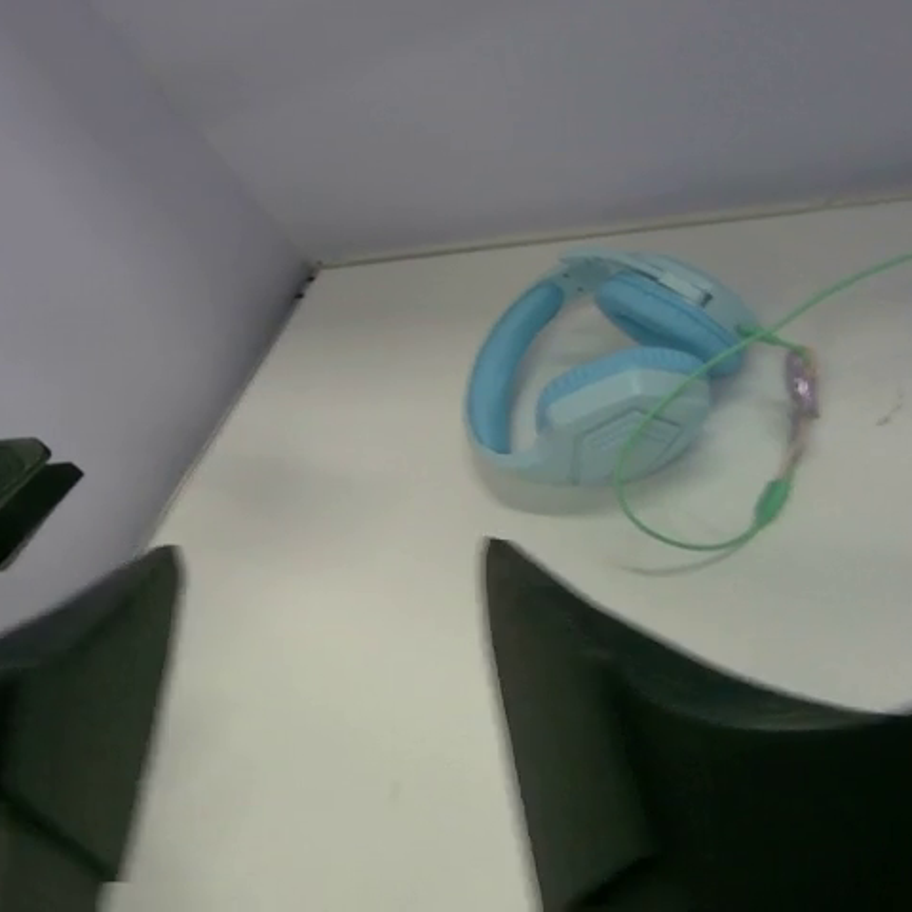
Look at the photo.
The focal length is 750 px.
Which way should the gripper move sideways to line up with the light blue over-ear headphones, left or right? Right.
Answer right or left: which side of the ear cup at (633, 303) is the gripper on in the image? Left.
Is advancing the gripper 49 cm enough to take its fingertips past the light blue over-ear headphones? Yes.
Would a 60 cm forward shift leave the gripper's fingertips short of the ear cup? No.
